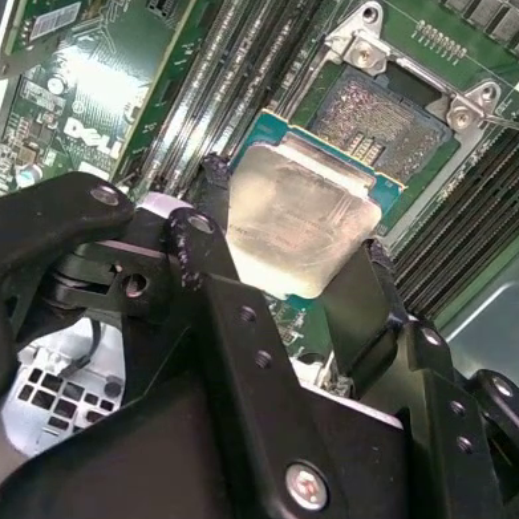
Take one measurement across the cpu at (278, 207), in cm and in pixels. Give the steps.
Actual size: about 4.1 cm
Endpoints: (230, 180), (355, 250)
Apparent size = sqrt((355 - 230)^2 + (250 - 180)^2) = 143 px
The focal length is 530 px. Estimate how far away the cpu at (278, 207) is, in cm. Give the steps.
Depth = focal length * actual size / apparent size = 530 * 4.1 / 143 = 15.2 cm
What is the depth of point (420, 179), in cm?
22.3
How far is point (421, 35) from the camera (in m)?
0.193
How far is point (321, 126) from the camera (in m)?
0.212
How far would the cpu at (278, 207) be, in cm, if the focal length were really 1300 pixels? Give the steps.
Depth = focal length * actual size / apparent size = 1300 * 4.1 / 143 = 37.3 cm
